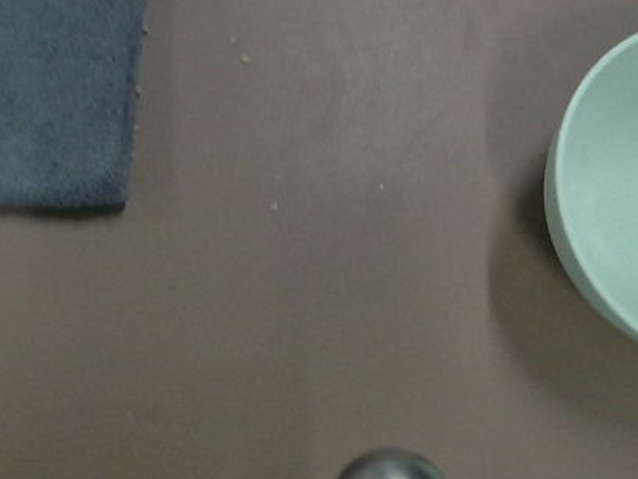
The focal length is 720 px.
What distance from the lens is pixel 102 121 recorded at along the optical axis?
11.54 inches

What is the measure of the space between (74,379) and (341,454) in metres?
0.110

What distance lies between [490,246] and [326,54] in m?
0.111

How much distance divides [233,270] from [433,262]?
0.084 meters

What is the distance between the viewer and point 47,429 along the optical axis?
0.284m

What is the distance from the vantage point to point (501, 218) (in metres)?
0.312

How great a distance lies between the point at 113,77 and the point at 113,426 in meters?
0.140

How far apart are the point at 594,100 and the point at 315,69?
0.386 ft

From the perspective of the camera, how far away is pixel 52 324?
0.291m

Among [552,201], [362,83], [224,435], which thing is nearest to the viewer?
[552,201]

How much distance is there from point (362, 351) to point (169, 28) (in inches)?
6.39

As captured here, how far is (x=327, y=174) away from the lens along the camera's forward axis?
0.310 m

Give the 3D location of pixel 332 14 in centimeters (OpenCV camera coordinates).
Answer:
(0.6, -10.1, 32.3)

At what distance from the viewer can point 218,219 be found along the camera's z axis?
0.303 meters

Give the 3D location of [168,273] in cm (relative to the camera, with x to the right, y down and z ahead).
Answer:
(-6.2, 1.4, 29.8)

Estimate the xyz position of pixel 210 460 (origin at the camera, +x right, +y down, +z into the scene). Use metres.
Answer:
(-0.043, 0.087, 0.287)

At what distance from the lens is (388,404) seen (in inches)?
11.63

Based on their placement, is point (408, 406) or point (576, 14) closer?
point (408, 406)

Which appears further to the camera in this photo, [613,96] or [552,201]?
[613,96]

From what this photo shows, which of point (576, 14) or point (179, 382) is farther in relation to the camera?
point (576, 14)

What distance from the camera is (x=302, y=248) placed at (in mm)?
304

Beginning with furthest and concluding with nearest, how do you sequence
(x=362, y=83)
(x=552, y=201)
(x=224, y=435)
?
1. (x=362, y=83)
2. (x=224, y=435)
3. (x=552, y=201)

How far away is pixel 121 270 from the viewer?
297 millimetres
